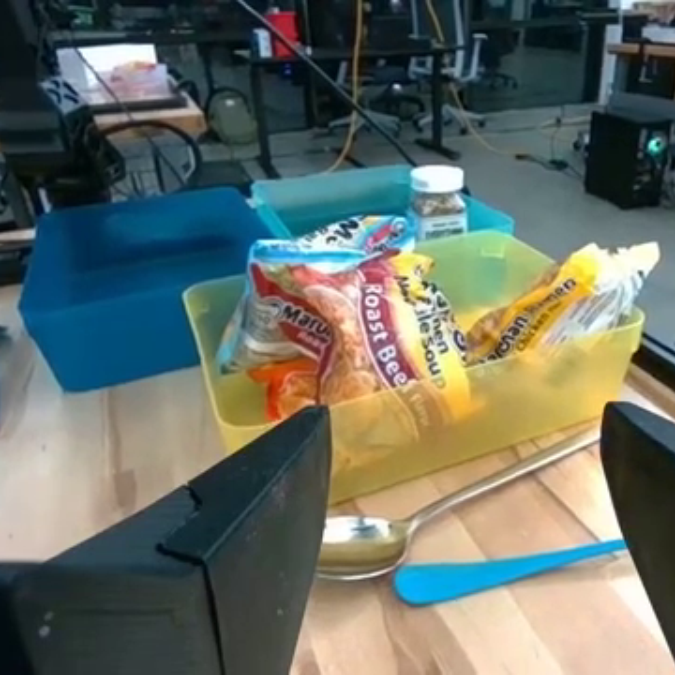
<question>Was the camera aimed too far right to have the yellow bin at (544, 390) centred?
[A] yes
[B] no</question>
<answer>B</answer>
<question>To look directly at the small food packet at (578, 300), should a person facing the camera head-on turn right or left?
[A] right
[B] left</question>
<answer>B</answer>
